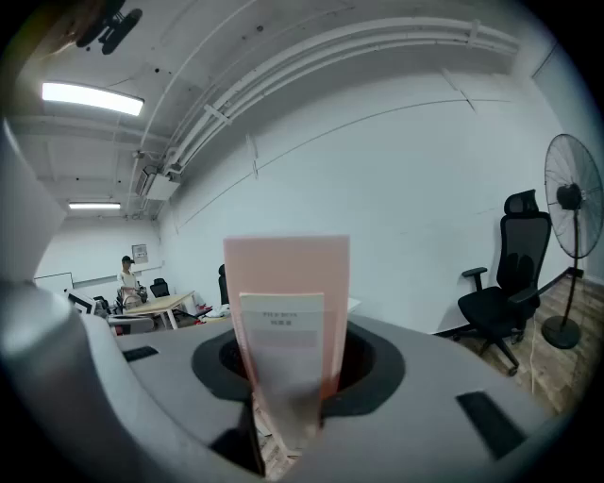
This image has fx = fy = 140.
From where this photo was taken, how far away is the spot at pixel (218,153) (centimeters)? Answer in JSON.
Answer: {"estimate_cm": 188}
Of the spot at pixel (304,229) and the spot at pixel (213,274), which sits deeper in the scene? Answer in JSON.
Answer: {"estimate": "spot at pixel (213,274)"}
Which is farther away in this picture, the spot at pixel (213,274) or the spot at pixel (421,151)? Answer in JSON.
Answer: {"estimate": "spot at pixel (213,274)"}
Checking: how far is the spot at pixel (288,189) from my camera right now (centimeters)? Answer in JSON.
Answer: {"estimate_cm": 142}
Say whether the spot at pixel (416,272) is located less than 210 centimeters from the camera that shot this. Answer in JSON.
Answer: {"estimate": true}
